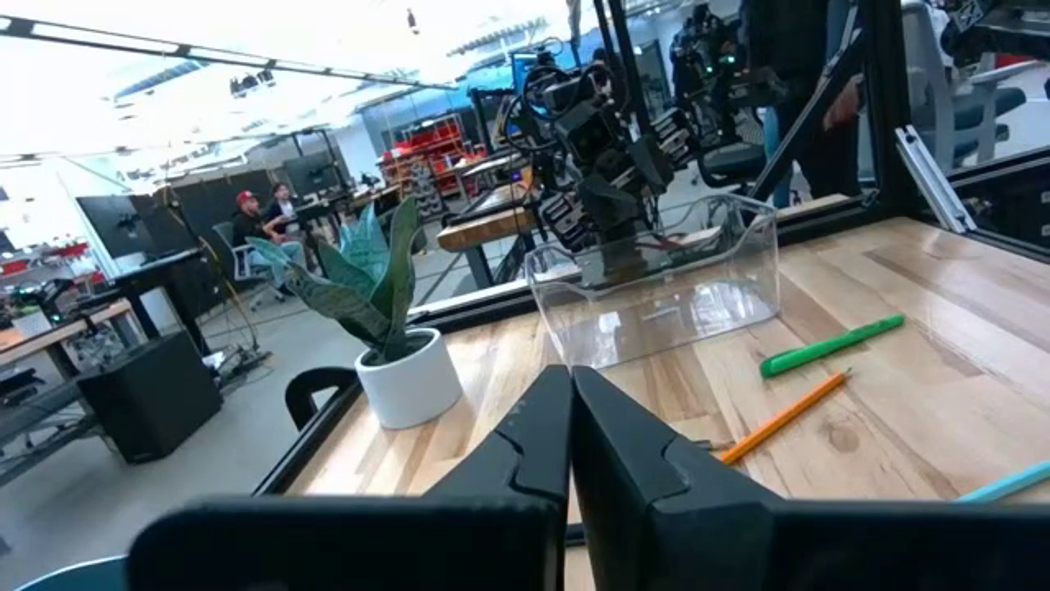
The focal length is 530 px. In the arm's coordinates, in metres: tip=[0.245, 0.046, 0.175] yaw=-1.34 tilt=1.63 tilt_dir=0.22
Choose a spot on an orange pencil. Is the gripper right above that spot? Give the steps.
Orange pencil: at (796, 409)
Where the gripper would land: below the image
Offset right in the image ≈ 0.133 m
Offset up in the image ≈ 0.251 m
Image right, in the arm's axes = (cos(yaw), sin(yaw)) = (cos(-1.34), sin(-1.34)) = (0.229, -0.973)
Image up, in the arm's axes = (-sin(yaw), cos(yaw)) = (0.973, 0.229)
Move = offset right * image right + offset up * image up = 0.133 * (0.229, -0.973) + 0.251 * (0.973, 0.229) = (0.275, -0.072) m
New position = tip + move = (0.245, 0.046) + (0.275, -0.072) = (0.520, -0.026) m
Length of the move = sqrt(0.275^2 + (-0.072)^2) = 0.284 m
Lined up (within 0.02 m)? 0.284 >= 0.02, so no
